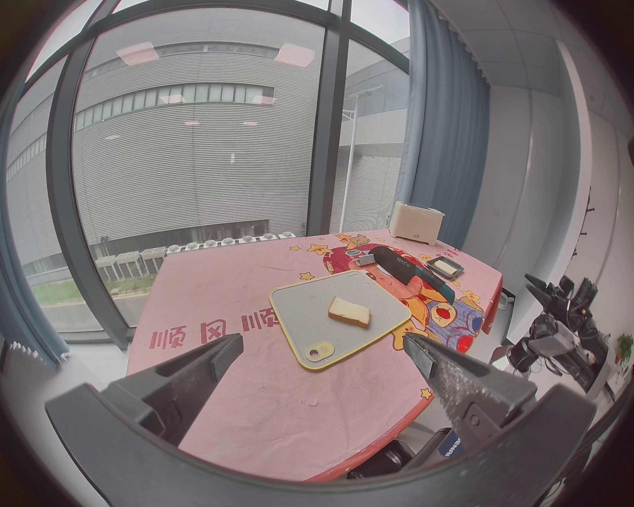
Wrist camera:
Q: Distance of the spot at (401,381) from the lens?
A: 20.3cm
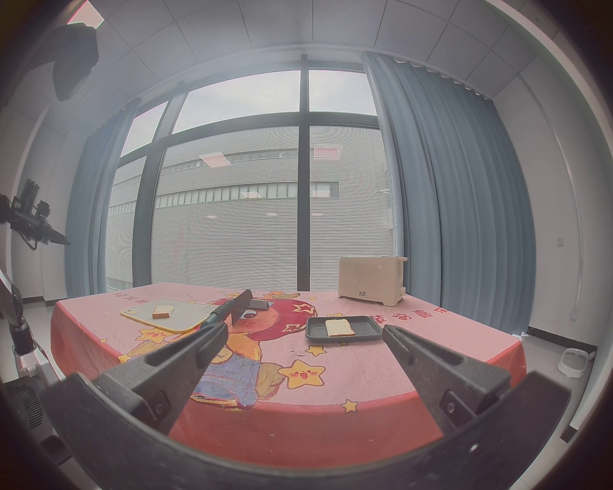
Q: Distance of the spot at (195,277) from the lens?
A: 115.7cm
